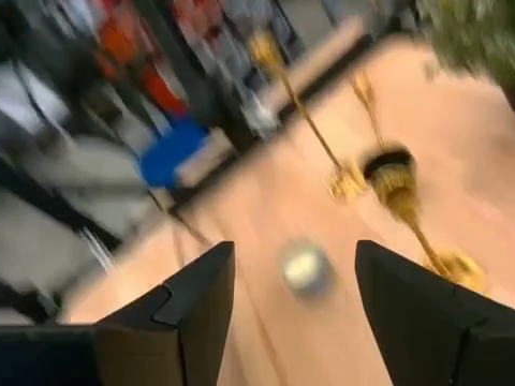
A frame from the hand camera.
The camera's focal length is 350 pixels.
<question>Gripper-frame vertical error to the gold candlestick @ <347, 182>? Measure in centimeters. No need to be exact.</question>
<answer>11 down</answer>
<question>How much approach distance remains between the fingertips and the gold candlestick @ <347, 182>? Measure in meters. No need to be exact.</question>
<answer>0.40</answer>
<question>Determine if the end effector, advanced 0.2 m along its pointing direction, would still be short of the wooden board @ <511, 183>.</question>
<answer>yes</answer>
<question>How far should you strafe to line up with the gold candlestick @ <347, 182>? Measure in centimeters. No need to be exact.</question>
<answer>12 to the right</answer>
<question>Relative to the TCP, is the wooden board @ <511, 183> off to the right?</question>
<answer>yes</answer>
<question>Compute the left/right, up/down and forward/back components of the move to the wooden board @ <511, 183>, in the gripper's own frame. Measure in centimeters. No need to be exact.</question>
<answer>26 to the right, 6 down and 26 forward</answer>
